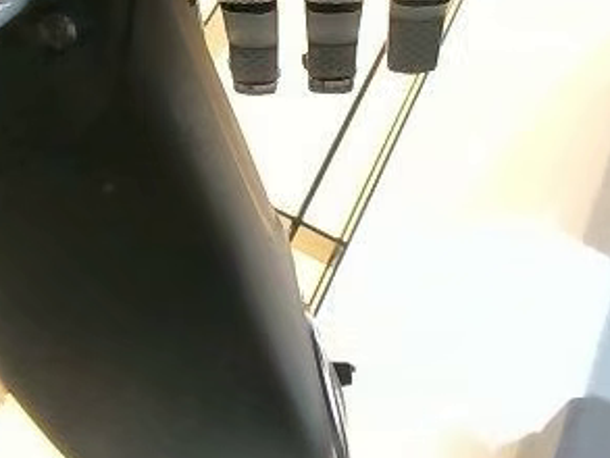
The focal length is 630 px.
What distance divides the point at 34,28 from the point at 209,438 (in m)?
0.053

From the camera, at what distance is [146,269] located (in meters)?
0.062

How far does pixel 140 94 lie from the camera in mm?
54

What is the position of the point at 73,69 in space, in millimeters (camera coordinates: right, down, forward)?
(-19, -13, 50)

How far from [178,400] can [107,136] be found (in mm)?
34

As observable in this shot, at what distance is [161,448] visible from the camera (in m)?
0.077

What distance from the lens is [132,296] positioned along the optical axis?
63 millimetres

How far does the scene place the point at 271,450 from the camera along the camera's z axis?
0.084 metres

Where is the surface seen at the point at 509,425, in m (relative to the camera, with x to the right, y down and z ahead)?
(0.042, 0.041, 0.138)

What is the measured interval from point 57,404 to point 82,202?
2.7cm

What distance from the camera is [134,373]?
69mm

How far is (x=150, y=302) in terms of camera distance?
6.4 cm

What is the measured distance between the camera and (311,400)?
86 millimetres

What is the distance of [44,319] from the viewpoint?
0.204ft

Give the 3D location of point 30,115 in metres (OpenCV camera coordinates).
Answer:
(-0.023, -0.009, 0.051)
